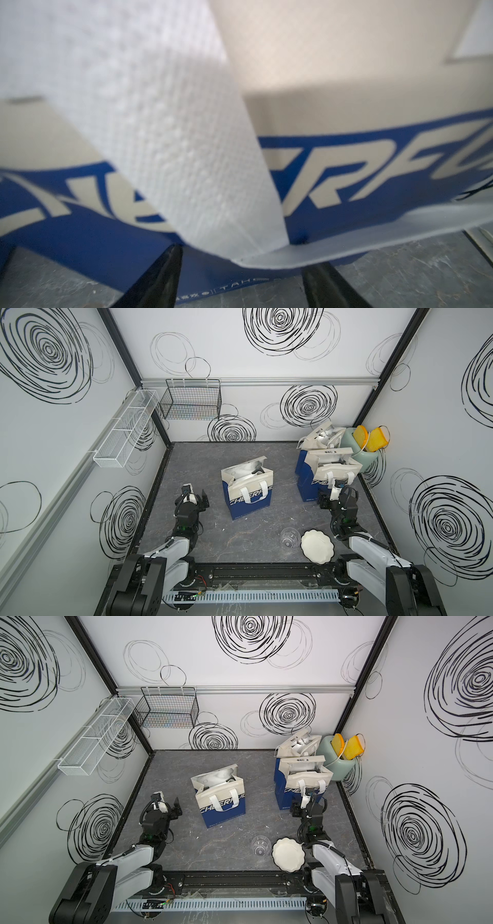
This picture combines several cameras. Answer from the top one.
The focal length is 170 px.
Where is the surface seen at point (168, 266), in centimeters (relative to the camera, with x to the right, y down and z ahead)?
(-3.3, 4.8, 7.8)

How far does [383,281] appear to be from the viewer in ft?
0.579

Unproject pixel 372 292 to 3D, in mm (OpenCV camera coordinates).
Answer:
(130, 129, 172)

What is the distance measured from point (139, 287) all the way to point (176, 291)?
3.0 cm

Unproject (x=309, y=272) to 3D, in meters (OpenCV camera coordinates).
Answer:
(0.033, 0.055, 0.085)

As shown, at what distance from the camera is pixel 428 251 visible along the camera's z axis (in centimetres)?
19.0

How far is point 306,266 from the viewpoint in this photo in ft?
0.283

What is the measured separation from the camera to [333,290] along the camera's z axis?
0.064 m

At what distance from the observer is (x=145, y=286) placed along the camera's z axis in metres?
0.065

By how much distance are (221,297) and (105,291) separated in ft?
0.415

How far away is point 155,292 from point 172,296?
0.021m

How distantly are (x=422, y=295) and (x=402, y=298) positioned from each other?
0.065 ft

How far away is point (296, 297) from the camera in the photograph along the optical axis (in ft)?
0.555

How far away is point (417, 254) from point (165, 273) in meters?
0.260

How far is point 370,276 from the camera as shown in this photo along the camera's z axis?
0.587ft

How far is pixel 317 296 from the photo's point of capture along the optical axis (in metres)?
0.079

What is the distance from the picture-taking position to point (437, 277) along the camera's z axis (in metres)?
0.176
